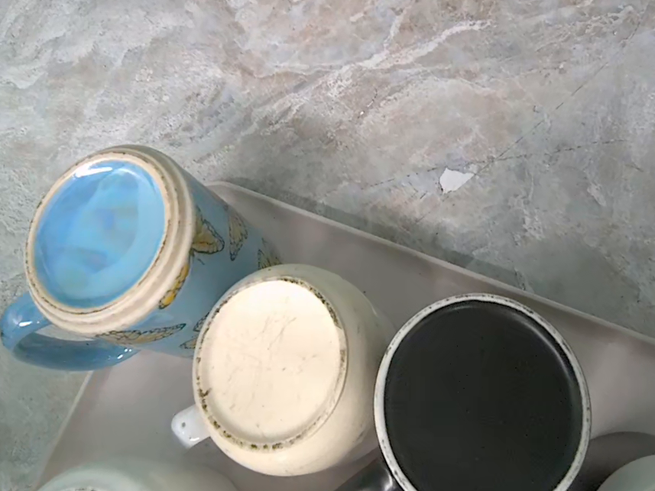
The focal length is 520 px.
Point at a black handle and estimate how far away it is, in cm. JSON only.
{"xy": [371, 488], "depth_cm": 20.3}
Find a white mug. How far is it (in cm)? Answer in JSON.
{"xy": [295, 335], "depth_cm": 21.9}
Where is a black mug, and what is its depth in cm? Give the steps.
Pixel: (478, 386)
Endpoints: (375, 397), (572, 479)
Span in the image = √((572 − 375)² + (479 − 397)²) = 213 px
Real span ≈ 7.4 cm
Distance from the camera = focal length × real span ÷ span in the image = 520 × 7.4 ÷ 213 = 18.1 cm
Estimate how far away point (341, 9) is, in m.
0.385
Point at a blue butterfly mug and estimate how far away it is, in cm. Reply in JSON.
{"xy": [137, 253], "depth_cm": 22.0}
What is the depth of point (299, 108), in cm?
36.7
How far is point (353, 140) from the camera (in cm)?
35.0
